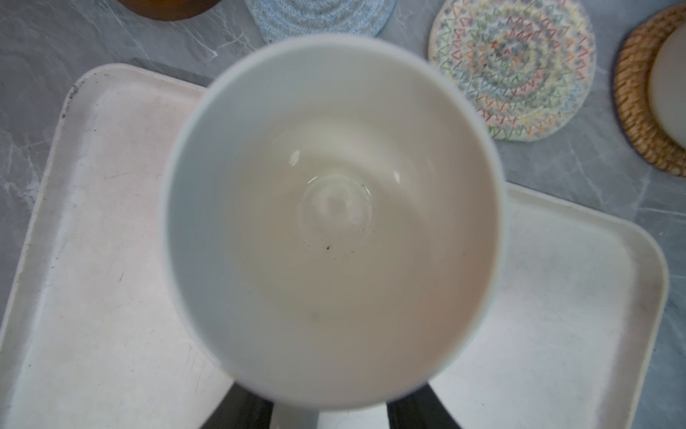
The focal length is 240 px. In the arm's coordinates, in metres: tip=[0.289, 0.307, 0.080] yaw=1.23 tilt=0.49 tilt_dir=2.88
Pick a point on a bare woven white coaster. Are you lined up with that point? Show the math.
Bare woven white coaster: pixel (512, 70)
Going straight down, the gripper lands at: (336, 292)
Offset right in the picture ≈ 0.114 m
Offset up in the picture ≈ 0.134 m
Picture right, in the arm's axes = (cos(yaw), sin(yaw)) = (cos(1.23), sin(1.23)) = (0.334, 0.942)
Picture up, in the arm's axes = (-sin(yaw), cos(yaw)) = (-0.942, 0.334)
Move = offset right * picture right + offset up * picture up = 0.114 * (0.334, 0.942) + 0.134 * (-0.942, 0.334) = (-0.088, 0.152) m
Target = tip + move = (0.289, 0.307) + (-0.088, 0.152) = (0.201, 0.459) m
Length of the move = sqrt((-0.088)^2 + 0.152^2) = 0.176 m
Lined up (within 0.02 m)? 0.176 >= 0.02, so no
